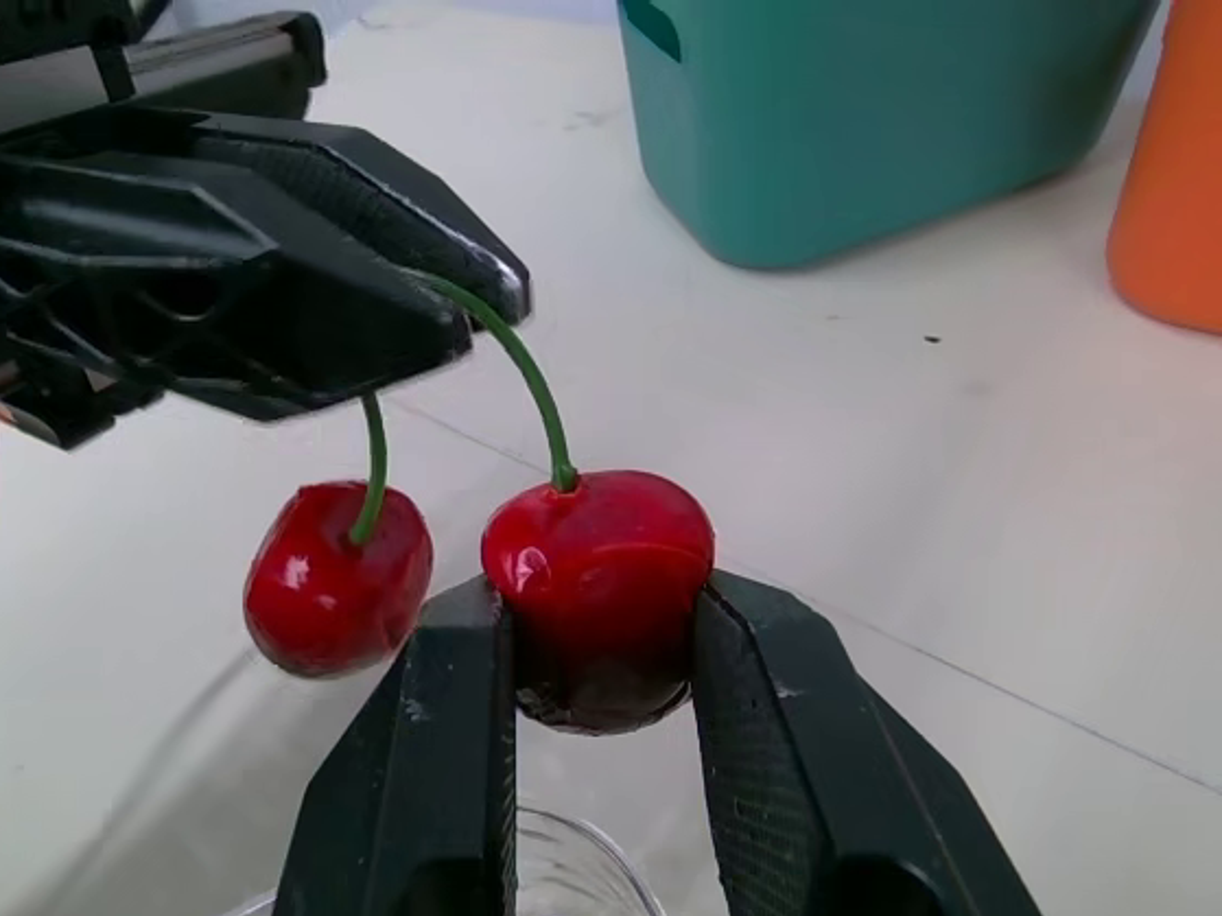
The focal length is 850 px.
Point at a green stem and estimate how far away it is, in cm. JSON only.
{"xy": [562, 475], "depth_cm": 9.4}
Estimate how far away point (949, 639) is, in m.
0.287
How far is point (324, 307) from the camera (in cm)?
7.9
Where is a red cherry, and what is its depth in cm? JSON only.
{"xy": [602, 567], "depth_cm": 8.5}
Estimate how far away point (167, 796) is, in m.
0.303
